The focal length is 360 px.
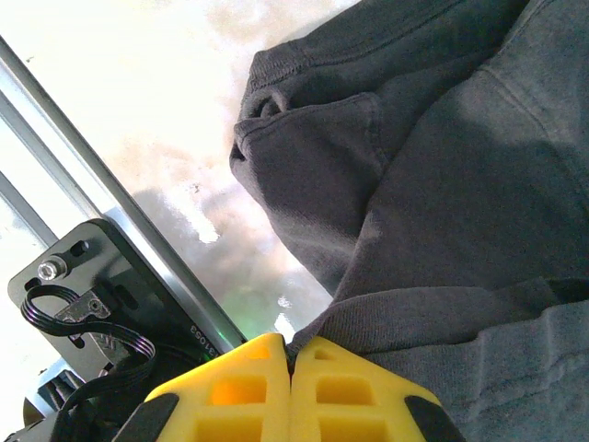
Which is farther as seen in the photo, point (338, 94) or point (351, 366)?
point (338, 94)

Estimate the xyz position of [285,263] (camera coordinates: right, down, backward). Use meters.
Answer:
(-0.001, 0.021, -0.193)

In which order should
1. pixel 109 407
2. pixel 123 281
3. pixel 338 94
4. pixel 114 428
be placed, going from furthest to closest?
1. pixel 123 281
2. pixel 338 94
3. pixel 109 407
4. pixel 114 428

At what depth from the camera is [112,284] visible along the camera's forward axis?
0.20m

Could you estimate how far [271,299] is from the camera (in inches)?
7.79

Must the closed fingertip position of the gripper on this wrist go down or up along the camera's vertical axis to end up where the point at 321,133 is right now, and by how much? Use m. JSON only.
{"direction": "up", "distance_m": 0.074}

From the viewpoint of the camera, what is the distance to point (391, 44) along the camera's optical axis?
161mm

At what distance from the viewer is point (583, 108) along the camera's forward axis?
0.536 ft

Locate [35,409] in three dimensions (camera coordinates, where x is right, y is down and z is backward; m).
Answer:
(-0.155, 0.113, -0.219)

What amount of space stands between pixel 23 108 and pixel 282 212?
14.5 centimetres

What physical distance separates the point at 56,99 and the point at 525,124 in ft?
0.76

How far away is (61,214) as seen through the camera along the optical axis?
193mm

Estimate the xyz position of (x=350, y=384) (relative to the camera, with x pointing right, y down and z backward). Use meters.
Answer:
(0.012, 0.032, -0.072)

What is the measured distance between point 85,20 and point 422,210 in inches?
7.25

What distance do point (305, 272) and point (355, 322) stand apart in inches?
3.73

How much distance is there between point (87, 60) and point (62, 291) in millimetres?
122

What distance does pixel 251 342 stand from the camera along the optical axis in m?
0.09

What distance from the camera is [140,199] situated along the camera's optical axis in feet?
0.62

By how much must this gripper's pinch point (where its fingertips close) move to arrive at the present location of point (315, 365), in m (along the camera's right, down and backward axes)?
(0.005, -0.005, 0.019)

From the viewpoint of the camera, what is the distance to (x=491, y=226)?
0.17 meters

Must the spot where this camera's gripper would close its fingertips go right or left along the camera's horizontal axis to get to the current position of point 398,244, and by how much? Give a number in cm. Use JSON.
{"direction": "right", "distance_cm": 4.5}

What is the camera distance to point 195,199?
0.19 meters

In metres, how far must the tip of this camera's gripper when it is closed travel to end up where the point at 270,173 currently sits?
0.08

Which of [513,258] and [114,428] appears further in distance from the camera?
[513,258]

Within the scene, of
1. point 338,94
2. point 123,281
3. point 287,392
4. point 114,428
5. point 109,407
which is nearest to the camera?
point 287,392

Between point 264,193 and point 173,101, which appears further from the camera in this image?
point 173,101

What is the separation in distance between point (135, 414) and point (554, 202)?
19.9cm
